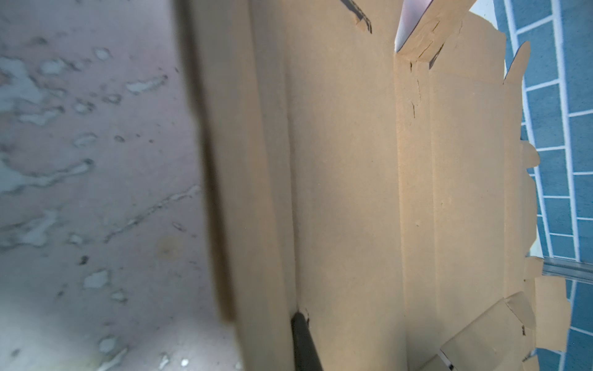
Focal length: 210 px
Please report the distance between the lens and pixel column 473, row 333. About 26.4 centimetres.
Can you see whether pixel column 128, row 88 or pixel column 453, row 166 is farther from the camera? I think pixel column 453, row 166.
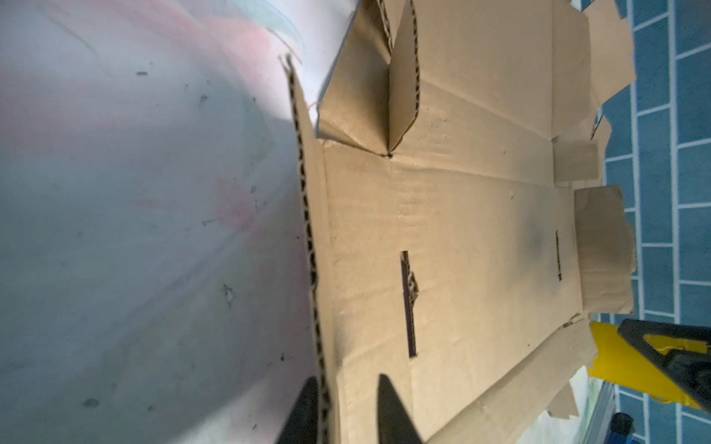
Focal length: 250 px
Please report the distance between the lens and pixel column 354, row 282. About 12.1 centimetres.
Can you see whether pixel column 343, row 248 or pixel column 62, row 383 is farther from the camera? I think pixel column 343, row 248.
